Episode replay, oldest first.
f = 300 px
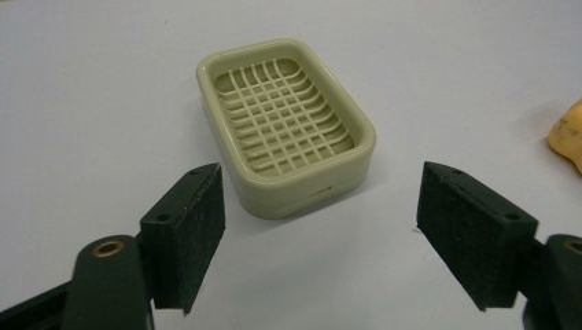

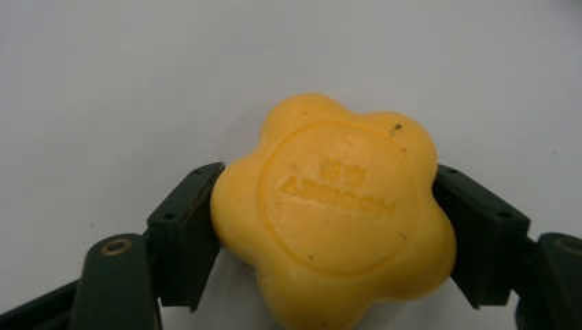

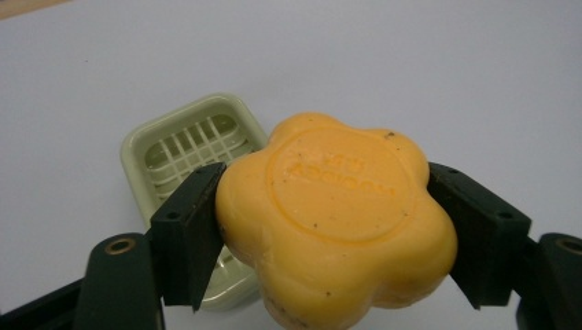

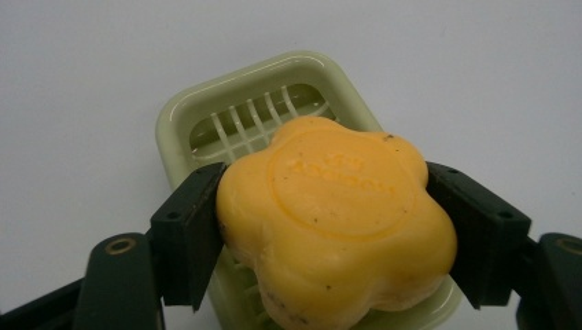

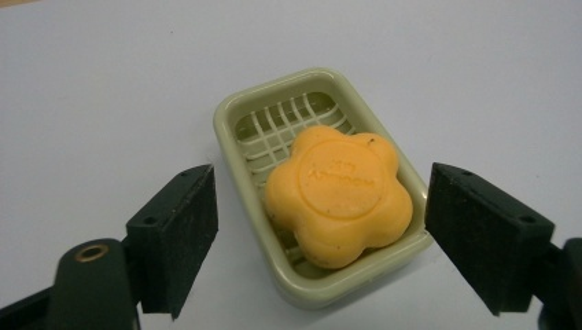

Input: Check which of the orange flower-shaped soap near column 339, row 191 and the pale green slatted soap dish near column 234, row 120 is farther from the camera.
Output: the pale green slatted soap dish
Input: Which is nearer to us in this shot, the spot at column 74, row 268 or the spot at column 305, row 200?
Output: the spot at column 74, row 268
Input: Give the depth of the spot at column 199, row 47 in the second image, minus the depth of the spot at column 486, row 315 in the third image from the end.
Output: -43 mm
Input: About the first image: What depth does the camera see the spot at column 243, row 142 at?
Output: 184 mm
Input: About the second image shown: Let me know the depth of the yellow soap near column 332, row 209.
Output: 65 mm
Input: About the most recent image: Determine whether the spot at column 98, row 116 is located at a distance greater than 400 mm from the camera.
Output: no
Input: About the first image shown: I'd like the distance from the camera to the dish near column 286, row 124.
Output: 195 mm
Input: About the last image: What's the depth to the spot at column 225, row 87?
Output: 221 mm
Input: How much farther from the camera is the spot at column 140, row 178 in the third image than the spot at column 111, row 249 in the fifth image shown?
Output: 113 mm
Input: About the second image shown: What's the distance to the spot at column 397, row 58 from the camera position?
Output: 126 mm
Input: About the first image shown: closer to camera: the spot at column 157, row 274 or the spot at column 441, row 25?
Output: the spot at column 157, row 274
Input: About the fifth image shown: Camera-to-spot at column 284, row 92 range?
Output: 183 mm
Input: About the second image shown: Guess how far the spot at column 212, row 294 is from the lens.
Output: 99 mm
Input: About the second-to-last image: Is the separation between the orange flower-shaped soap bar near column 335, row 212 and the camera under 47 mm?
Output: no
